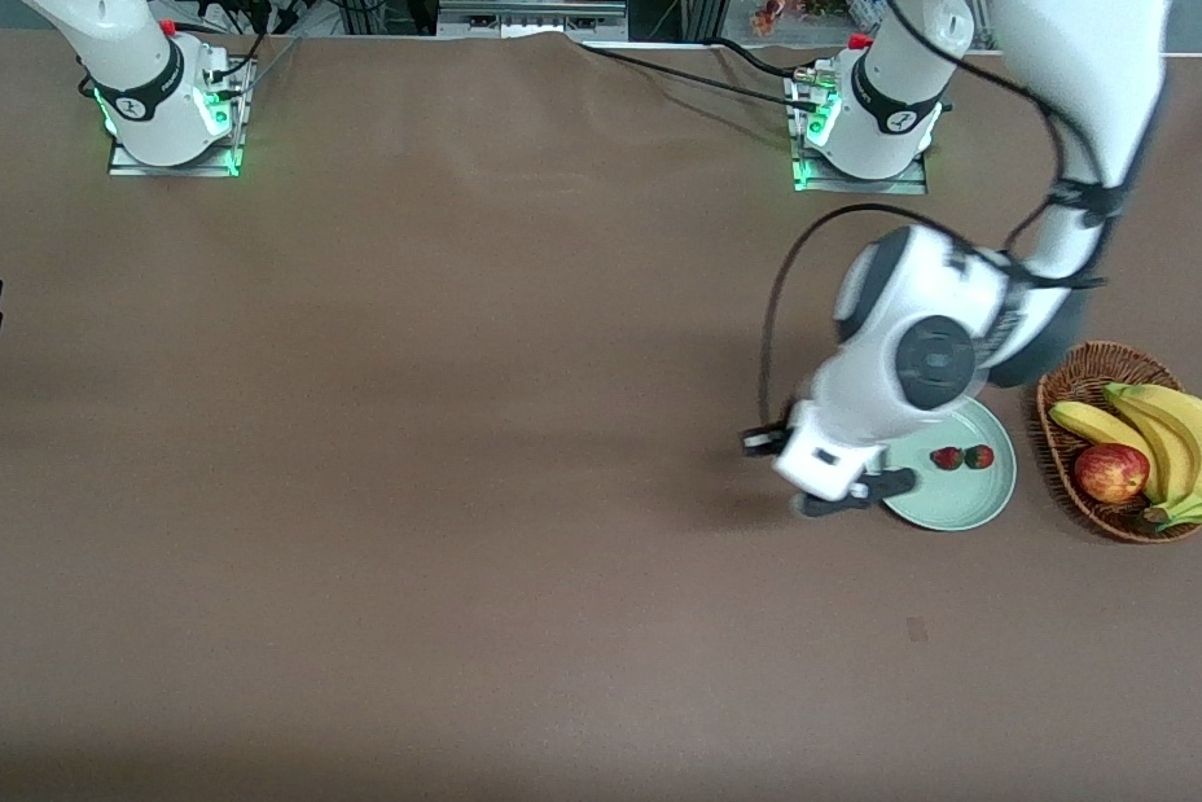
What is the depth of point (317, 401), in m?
1.140
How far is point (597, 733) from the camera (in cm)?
100.2
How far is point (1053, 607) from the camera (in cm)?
104.9
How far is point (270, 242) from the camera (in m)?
1.219
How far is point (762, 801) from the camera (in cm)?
97.8
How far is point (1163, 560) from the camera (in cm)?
106.8
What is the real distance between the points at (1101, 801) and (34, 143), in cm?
168.2
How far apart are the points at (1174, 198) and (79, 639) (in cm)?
163.3
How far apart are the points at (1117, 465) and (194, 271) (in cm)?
123.3
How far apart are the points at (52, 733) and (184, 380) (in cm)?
46.9
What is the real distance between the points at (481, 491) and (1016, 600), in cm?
68.3
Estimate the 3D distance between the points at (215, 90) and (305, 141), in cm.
14.8
